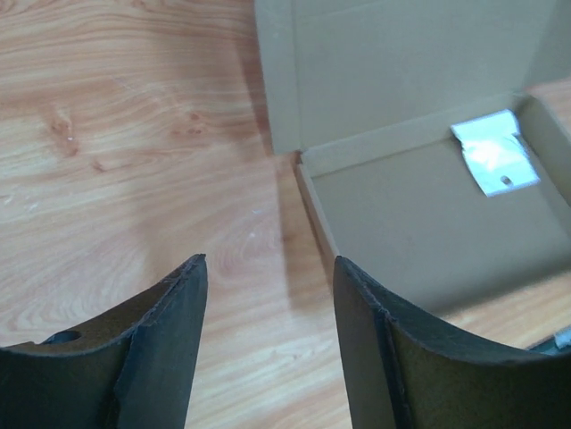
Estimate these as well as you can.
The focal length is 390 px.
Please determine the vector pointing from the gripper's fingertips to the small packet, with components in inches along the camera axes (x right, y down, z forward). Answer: [7.2, -2.7, 6.4]
